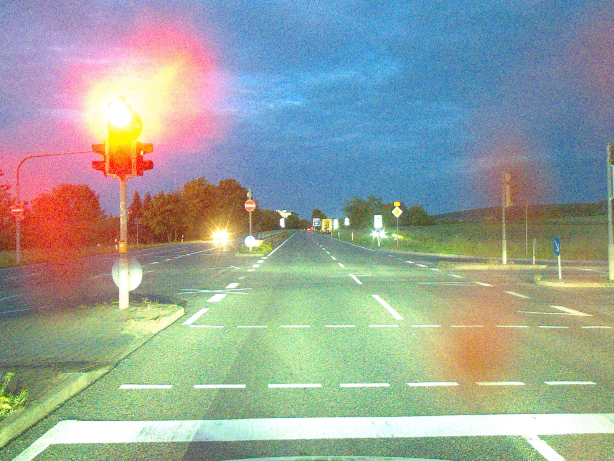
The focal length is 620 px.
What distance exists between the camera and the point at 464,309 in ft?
38.9

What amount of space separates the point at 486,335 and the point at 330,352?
2.66m

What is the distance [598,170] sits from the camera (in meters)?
18.1

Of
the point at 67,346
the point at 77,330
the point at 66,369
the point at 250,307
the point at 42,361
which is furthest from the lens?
the point at 250,307

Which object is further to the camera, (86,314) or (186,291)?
(186,291)

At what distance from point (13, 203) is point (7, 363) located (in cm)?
3552

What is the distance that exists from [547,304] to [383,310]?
3.84m

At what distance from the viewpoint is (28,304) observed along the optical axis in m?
13.4

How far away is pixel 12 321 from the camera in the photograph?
9.73m

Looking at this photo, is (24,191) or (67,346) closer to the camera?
(67,346)

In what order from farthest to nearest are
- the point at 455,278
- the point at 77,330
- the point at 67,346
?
the point at 455,278 > the point at 77,330 > the point at 67,346

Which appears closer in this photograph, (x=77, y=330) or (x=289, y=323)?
(x=77, y=330)

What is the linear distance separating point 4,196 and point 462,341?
1483 inches

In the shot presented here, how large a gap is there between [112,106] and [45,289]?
8.35 metres

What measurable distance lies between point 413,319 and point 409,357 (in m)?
3.13

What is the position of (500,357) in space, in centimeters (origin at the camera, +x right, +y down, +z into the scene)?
(235, 146, 752)

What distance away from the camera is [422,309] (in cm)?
1192

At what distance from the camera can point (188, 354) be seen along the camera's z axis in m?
7.57

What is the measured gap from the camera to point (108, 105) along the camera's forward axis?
10.4 meters

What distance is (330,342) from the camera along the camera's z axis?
8.37 meters

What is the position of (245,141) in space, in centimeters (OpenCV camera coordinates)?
(-346, -473, 3482)

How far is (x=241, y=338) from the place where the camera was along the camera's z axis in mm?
8677

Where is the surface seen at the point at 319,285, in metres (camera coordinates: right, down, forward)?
(0.35, 1.44, 16.99)
